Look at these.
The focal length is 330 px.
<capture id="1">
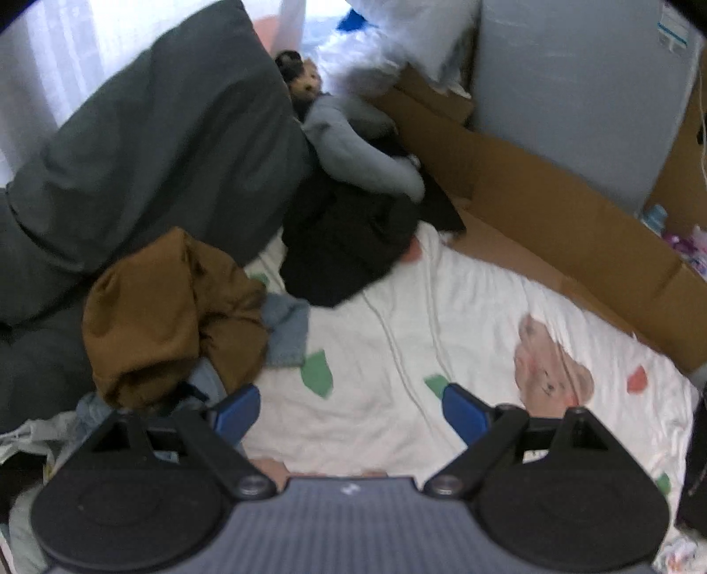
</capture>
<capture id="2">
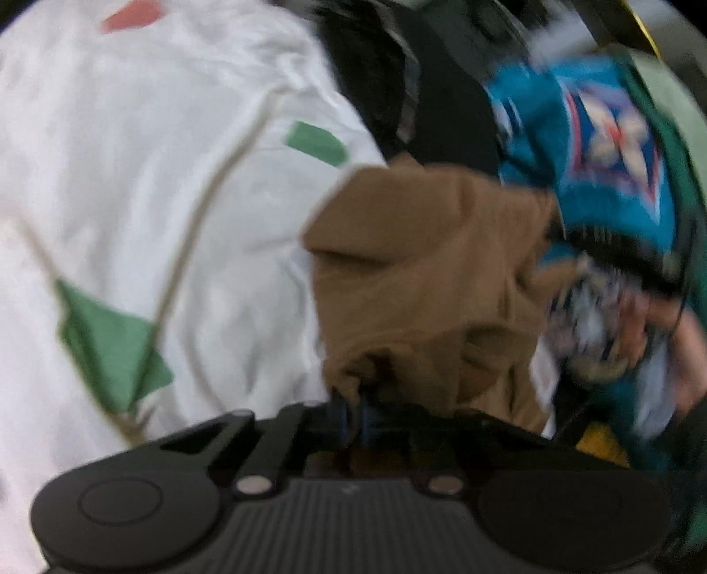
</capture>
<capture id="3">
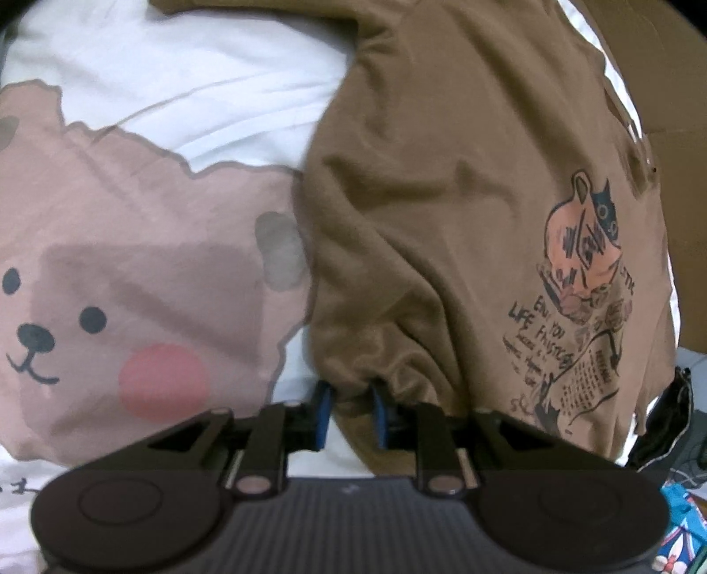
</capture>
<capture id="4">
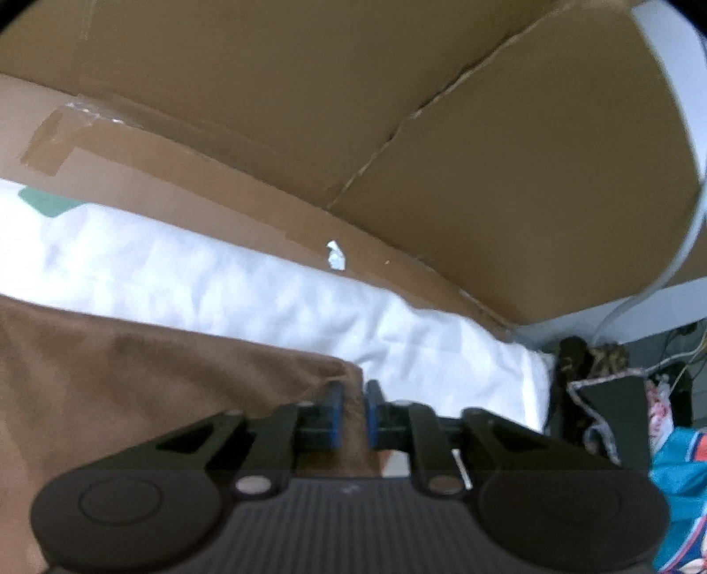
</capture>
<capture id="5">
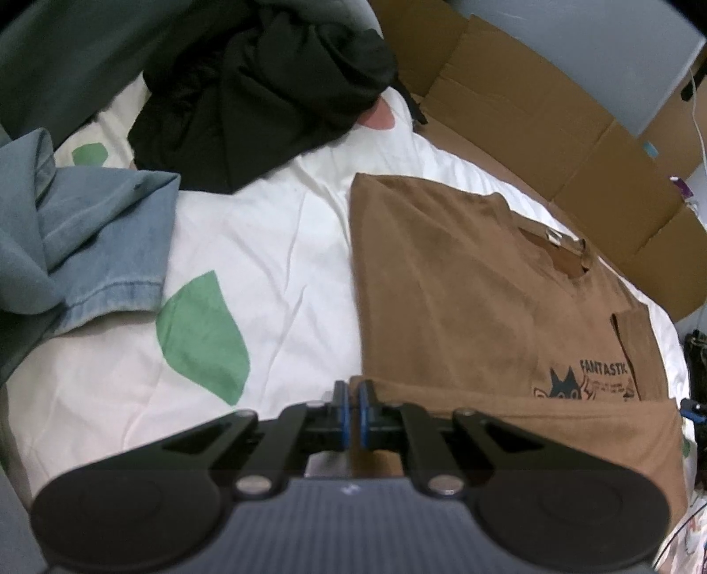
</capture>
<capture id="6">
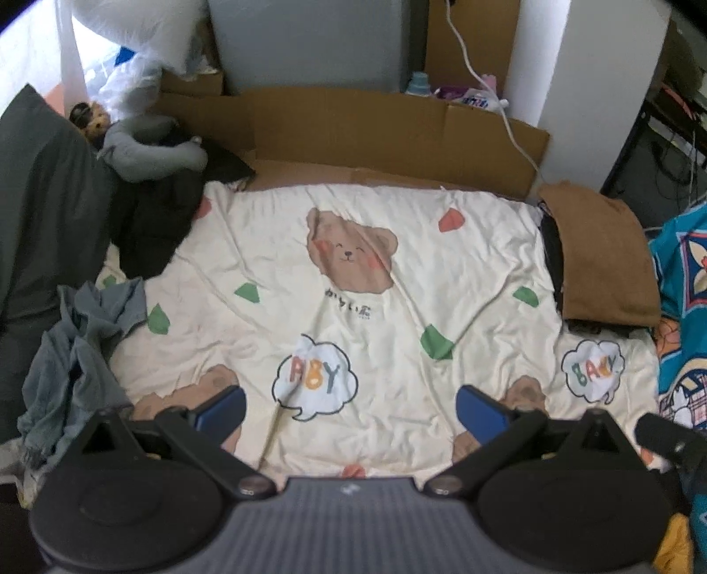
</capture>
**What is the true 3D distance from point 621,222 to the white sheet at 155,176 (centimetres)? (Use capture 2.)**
About 50.3 centimeters.

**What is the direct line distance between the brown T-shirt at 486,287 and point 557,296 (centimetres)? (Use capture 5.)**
Roughly 9.9 centimeters.

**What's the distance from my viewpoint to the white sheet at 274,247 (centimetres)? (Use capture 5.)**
I'd estimate 20.5 centimeters.

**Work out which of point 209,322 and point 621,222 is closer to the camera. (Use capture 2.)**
It's point 209,322.

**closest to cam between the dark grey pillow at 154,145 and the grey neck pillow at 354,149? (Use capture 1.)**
the dark grey pillow

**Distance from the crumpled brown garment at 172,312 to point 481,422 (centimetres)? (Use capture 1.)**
Close to 34.5 centimeters.

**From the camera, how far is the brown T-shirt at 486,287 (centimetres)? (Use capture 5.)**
About 24.7 centimeters.

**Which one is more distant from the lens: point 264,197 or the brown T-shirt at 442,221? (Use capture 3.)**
My answer is the brown T-shirt at 442,221.

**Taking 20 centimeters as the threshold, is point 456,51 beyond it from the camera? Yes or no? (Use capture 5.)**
Yes.

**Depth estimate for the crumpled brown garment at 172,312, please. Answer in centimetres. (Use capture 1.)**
Its depth is about 34.1 centimeters.

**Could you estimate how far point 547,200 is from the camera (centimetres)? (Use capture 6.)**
It's 57.2 centimeters away.

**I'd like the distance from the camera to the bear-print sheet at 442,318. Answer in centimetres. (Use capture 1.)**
Somewhere near 55.5 centimeters.

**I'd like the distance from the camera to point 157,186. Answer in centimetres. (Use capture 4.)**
Maybe 16.3 centimeters.

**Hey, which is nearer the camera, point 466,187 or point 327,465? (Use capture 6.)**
Point 327,465 is closest.

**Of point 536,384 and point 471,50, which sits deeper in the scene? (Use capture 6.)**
That's point 471,50.

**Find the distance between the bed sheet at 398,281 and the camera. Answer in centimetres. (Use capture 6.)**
60.3 centimeters or so.

